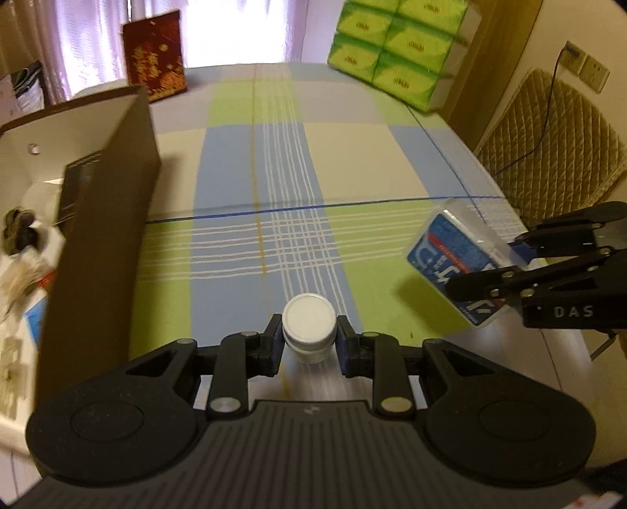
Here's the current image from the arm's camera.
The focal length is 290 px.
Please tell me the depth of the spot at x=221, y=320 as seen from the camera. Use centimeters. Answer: 23.7 cm
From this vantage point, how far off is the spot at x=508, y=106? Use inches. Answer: 27.3 in
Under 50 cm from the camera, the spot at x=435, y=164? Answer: Yep
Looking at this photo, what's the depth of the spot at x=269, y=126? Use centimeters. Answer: 40.8 cm
